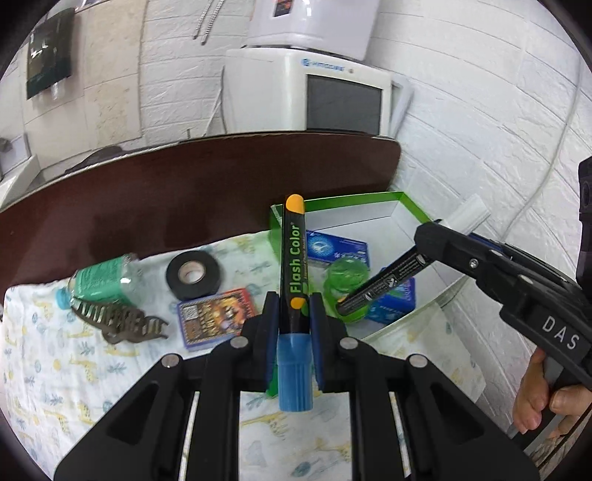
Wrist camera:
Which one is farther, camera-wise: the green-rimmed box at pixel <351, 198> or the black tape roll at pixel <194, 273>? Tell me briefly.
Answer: the green-rimmed box
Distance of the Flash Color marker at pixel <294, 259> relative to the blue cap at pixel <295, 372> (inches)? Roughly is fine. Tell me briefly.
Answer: About 2 inches apart.
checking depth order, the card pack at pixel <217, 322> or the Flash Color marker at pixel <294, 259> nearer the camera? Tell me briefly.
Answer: The Flash Color marker is nearer.
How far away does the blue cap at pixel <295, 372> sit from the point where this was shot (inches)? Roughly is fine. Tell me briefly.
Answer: 4 inches, roughly.
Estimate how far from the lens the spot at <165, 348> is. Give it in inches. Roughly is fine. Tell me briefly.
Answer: The depth is 8 inches.
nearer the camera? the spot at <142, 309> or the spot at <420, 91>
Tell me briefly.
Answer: That's the spot at <142, 309>.
